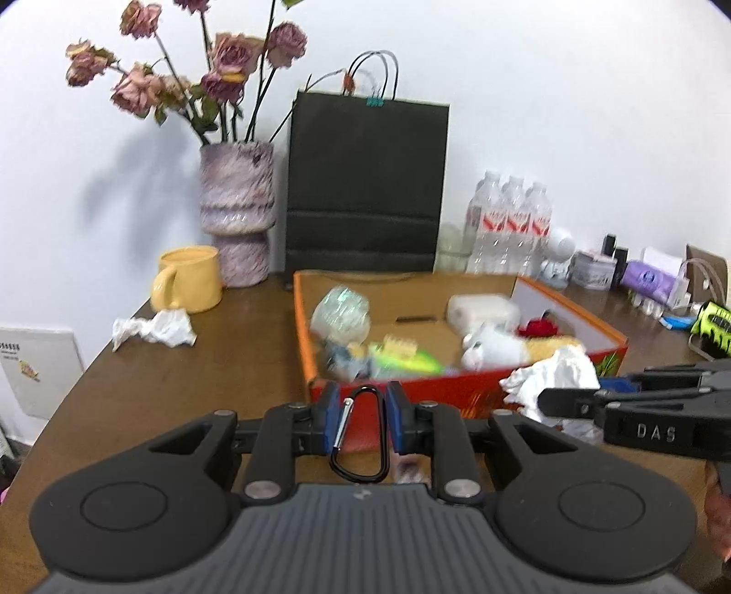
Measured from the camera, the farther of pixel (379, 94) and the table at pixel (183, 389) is pixel (379, 94).
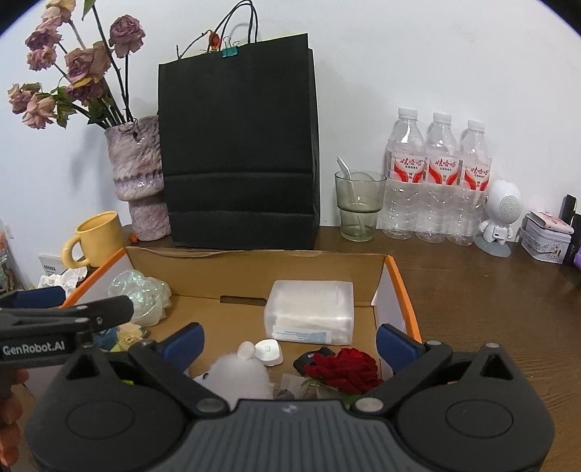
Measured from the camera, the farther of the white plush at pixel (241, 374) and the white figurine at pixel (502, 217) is the white figurine.
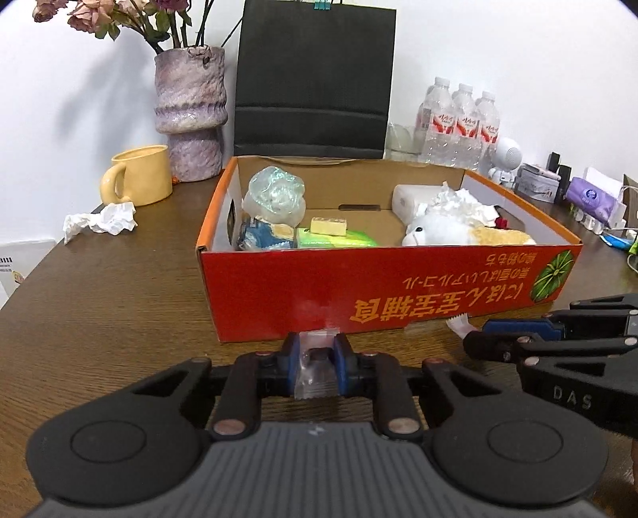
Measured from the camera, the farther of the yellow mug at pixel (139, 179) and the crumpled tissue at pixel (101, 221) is the yellow mug.
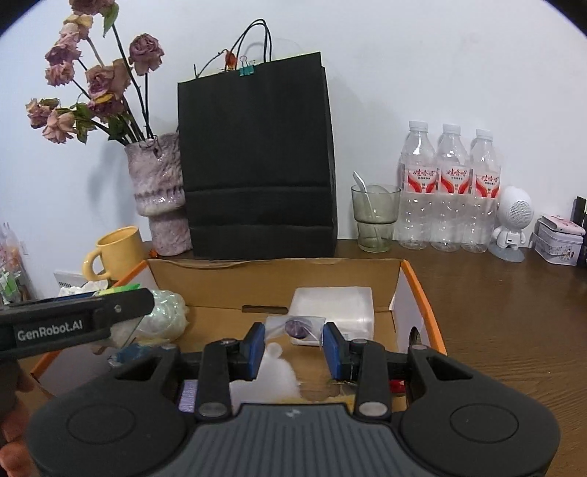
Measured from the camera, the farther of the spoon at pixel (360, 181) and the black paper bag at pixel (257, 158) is the spoon.
